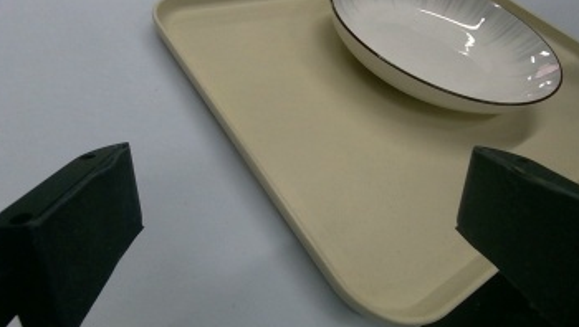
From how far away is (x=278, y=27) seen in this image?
0.944ft

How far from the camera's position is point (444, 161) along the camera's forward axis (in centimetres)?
23.0

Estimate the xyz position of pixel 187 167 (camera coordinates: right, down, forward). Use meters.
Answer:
(-0.053, 0.002, 0.185)

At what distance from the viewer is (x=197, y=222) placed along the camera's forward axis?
0.17m

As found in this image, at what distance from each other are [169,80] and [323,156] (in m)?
0.11

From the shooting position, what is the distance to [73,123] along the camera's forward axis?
0.19 meters

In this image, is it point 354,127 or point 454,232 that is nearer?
point 454,232

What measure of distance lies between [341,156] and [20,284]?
173mm

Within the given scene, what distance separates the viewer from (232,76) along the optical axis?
237mm

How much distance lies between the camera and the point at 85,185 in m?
0.07

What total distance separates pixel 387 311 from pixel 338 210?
0.174 ft

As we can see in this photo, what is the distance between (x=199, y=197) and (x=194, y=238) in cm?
2.3

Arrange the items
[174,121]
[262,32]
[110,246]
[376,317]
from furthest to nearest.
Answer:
[262,32] → [174,121] → [376,317] → [110,246]

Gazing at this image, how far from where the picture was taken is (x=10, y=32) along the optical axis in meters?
0.22

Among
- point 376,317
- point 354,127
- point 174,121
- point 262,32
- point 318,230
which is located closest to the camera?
point 376,317

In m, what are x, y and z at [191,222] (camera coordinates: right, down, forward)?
(-0.046, 0.028, 0.166)

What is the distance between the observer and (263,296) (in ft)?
0.50

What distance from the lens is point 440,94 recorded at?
22.9 centimetres

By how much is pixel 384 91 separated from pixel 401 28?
92mm

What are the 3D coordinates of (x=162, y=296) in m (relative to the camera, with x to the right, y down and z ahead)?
(-0.051, 0.054, 0.143)

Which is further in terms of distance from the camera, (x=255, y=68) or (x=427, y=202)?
(x=255, y=68)

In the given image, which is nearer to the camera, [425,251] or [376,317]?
[376,317]

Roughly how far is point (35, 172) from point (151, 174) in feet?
0.17
